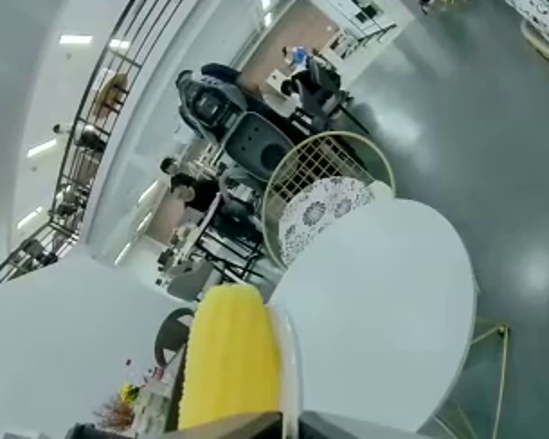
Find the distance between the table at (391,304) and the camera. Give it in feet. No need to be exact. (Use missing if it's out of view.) 1 foot
